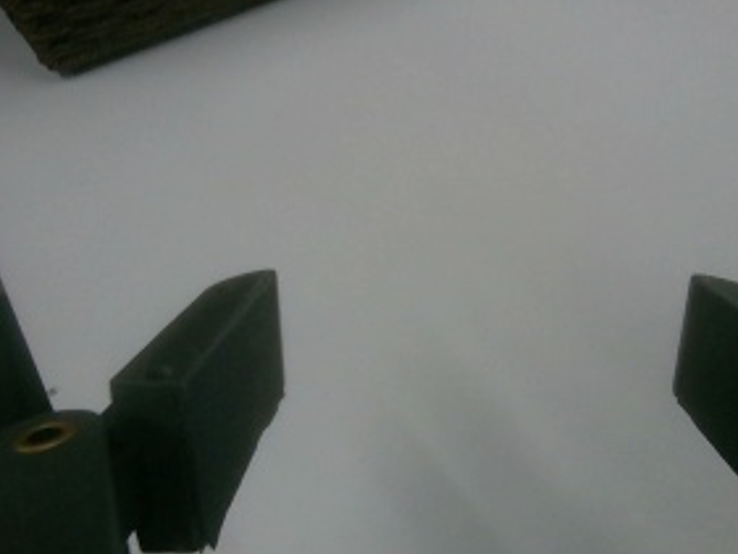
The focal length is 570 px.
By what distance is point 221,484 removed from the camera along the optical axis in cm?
7.7

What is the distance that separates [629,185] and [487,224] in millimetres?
68

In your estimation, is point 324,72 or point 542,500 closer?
point 542,500

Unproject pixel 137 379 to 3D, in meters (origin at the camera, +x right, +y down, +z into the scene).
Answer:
(-0.027, 0.012, 0.070)

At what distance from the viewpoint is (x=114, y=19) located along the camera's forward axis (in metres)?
0.34

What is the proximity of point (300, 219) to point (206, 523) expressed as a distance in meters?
0.19

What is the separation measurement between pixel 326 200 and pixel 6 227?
0.15 meters

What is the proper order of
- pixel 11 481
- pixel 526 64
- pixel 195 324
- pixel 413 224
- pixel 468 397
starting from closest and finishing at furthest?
pixel 11 481 < pixel 195 324 < pixel 468 397 < pixel 413 224 < pixel 526 64

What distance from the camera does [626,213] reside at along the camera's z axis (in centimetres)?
23.2

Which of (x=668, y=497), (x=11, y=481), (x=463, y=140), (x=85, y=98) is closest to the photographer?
(x=11, y=481)

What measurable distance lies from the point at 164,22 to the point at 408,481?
31.4 centimetres

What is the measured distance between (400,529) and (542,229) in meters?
0.13

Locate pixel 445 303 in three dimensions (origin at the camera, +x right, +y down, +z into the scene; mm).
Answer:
(30, 10, 216)

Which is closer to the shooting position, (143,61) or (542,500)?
(542,500)

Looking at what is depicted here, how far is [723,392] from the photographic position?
8.2 centimetres

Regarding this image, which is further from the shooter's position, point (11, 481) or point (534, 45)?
point (534, 45)

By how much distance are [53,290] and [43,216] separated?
0.159 feet

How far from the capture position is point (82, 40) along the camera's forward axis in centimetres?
34.2

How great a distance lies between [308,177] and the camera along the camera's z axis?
271 millimetres

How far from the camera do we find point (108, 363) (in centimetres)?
22.1

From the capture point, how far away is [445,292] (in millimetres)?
220

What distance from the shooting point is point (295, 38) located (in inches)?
13.86

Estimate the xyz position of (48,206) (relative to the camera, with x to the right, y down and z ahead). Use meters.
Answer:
(-0.148, -0.033, 0.281)
